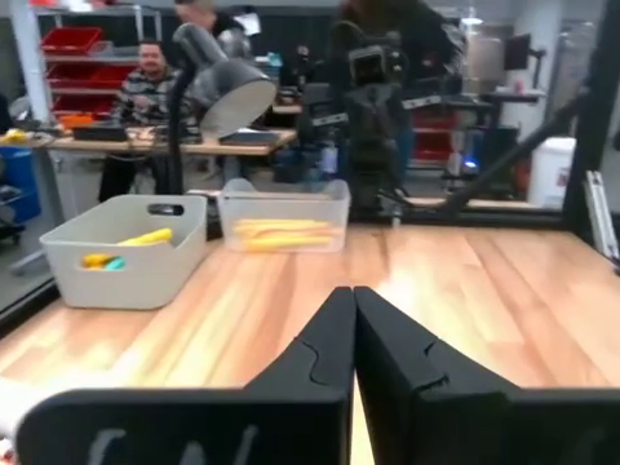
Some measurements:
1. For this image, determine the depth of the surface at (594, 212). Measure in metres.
0.662 m.
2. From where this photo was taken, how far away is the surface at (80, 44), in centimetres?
390.3 cm.
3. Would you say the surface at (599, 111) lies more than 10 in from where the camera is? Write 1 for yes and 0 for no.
1
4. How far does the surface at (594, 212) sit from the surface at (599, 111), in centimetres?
16.0 cm.
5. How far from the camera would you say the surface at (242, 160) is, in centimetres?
233.3 cm.
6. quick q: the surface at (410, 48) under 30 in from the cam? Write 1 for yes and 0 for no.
1
